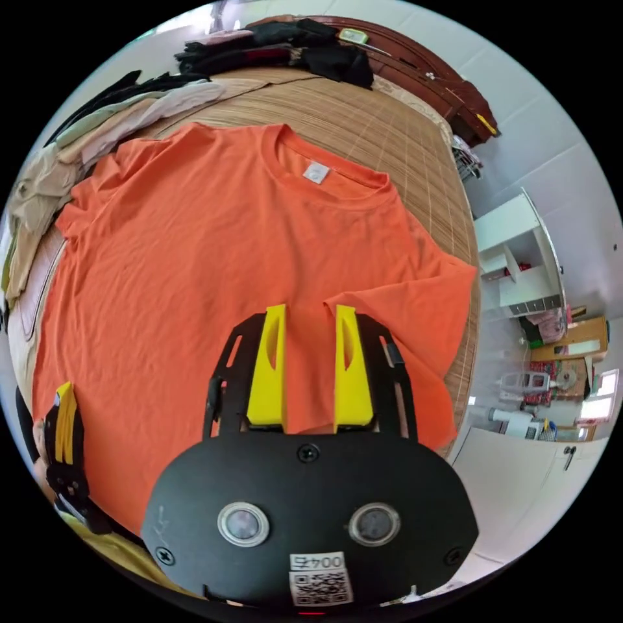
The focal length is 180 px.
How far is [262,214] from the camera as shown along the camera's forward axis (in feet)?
0.661

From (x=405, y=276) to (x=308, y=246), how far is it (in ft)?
0.473

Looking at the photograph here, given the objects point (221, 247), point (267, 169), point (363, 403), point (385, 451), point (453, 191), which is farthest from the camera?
point (453, 191)

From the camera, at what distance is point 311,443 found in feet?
0.155

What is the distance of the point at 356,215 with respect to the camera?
0.240m

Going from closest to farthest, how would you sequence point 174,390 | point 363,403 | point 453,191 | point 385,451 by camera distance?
point 385,451
point 363,403
point 174,390
point 453,191

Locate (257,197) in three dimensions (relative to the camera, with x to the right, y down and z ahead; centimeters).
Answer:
(-6.9, -15.5, 20.3)

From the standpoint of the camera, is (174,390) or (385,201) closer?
(174,390)

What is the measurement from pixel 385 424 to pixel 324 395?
0.457 ft

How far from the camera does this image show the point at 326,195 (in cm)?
23.2

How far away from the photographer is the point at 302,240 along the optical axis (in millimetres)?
211

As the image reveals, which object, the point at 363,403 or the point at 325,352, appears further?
the point at 325,352

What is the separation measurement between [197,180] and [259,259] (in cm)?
16.3

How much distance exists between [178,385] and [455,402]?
417mm

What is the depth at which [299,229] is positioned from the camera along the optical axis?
21.2 cm

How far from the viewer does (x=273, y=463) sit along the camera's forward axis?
0.042 meters

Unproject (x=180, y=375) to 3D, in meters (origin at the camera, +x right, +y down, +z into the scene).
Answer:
(-0.135, 0.061, 0.155)

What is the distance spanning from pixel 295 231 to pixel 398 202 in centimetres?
19.5

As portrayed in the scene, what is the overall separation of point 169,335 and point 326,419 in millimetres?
193

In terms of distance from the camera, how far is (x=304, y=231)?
213mm

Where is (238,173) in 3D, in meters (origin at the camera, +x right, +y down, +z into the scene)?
(-0.103, -0.204, 0.201)

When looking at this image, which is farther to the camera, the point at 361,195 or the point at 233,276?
the point at 361,195

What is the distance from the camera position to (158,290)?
0.158 metres
